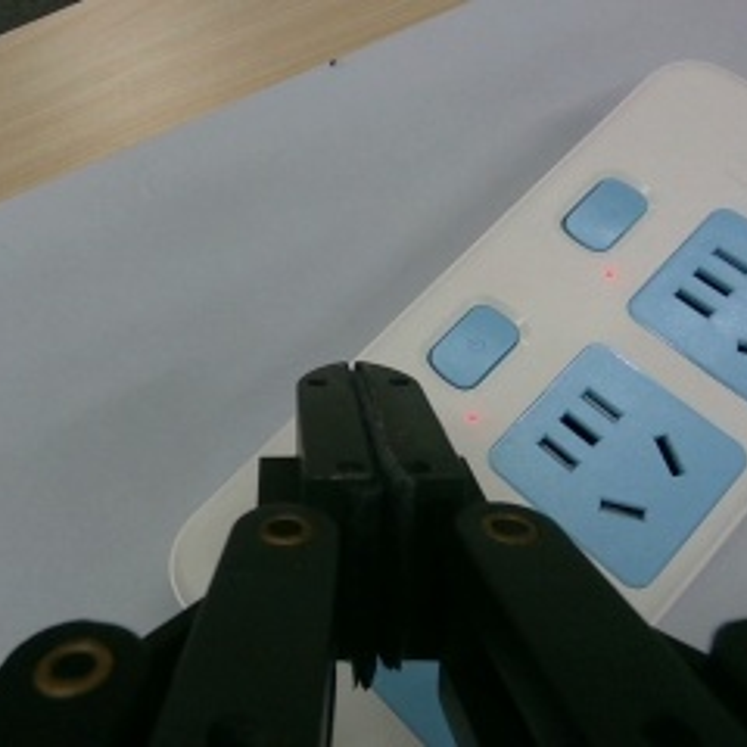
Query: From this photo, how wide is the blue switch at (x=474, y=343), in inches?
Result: 0.5 in
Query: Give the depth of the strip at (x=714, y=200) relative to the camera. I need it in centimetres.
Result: 13.9 cm
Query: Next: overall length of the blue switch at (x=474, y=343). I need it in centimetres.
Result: 1.8 cm
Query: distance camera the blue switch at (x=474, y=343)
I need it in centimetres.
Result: 13.3 cm
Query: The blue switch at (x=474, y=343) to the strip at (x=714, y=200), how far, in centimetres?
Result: 6.0 cm
